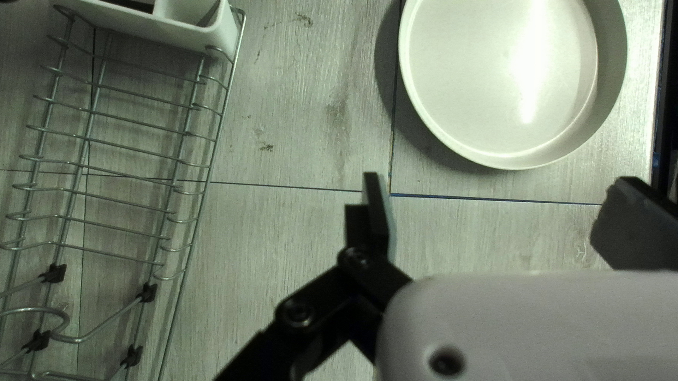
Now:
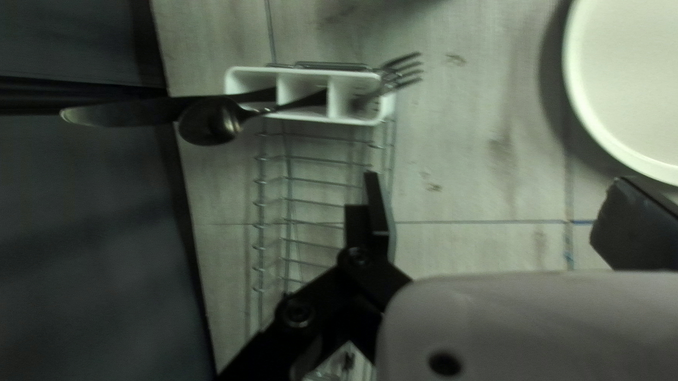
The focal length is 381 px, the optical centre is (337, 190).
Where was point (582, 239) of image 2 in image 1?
[402, 213]
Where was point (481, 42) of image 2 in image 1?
[328, 7]
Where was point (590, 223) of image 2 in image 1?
[409, 199]
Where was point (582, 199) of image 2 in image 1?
[400, 172]
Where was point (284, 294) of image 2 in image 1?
[56, 267]
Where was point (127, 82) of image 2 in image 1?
out of view
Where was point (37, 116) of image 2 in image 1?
out of view
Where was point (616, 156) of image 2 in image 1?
[432, 135]
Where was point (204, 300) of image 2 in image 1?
out of view
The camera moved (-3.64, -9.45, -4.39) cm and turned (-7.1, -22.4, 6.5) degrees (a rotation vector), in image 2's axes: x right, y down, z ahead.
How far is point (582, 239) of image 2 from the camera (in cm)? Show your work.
Match in image 1: (402, 213)
Lens distortion: small
Corrected for the turn = (402, 213) rotated by (7.1, 22.4, -6.5) degrees = (576, 147)
Parallax in y = 147 - 239 = -92 px
Pixels from centre = 147 - 190 = -43 px
Depth = (focal length * move down - pixels from centre * move ahead) / parallax = (381 * (-9.45) - (-43) * (-4.39)) / (-92) = (-3600.45 - 188.77) / (-92) = -3789.22 / (-92) = 41.2 cm
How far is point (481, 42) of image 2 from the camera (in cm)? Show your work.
Match in image 1: (328, 7)
Lens distortion: small
Corrected for the turn = (328, 7) rotated by (7.1, 22.4, -6.5) degrees = (461, -76)
Parallax in y = -76 - 42 = -118 px
Pixels from centre = -76 - 190 = -266 px
Depth = (focal length * move down - pixels from centre * move ahead) / parallax = (381 * (-9.45) - (-266) * (-4.39)) / (-118) = (-3600.45 - 1167.74) / (-118) = -4768.19 / (-118) = 40.4 cm
